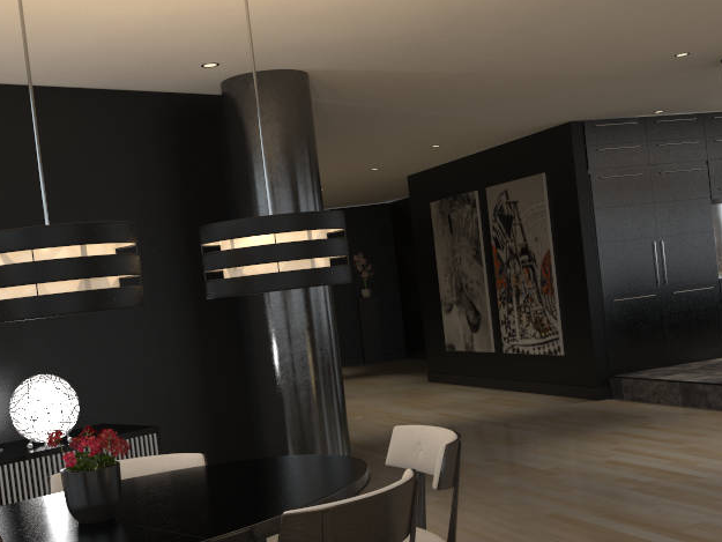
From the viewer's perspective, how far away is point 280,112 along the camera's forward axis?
615 centimetres

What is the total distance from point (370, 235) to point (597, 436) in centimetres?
1006

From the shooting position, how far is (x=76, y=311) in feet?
9.41

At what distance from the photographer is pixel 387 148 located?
1051 centimetres

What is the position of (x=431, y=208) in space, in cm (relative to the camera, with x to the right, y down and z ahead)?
(88, -78, 1292)

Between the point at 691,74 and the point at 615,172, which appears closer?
the point at 691,74

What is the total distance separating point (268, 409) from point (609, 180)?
209 inches

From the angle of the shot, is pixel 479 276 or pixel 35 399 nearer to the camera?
pixel 35 399

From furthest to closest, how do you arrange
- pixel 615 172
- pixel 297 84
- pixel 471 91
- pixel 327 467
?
1. pixel 615 172
2. pixel 471 91
3. pixel 297 84
4. pixel 327 467

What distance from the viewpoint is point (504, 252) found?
37.4 feet

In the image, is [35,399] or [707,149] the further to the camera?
[707,149]

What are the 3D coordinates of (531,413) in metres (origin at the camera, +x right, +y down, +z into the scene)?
(1.61, 1.35, 9.71)

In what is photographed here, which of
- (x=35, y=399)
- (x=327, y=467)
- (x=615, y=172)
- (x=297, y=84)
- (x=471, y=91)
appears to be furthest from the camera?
(x=615, y=172)

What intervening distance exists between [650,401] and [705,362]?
46.7 inches

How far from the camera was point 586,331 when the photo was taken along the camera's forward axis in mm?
10183

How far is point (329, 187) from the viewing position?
13.9 metres

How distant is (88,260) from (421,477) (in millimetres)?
1860

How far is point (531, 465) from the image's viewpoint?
7199mm

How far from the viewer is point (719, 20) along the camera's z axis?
6.37 metres

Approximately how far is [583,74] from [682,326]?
3.81 metres

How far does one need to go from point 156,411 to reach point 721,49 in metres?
4.60

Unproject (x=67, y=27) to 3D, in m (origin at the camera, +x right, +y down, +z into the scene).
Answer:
(-1.35, -1.12, 4.70)

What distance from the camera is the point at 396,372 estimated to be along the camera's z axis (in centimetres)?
1536
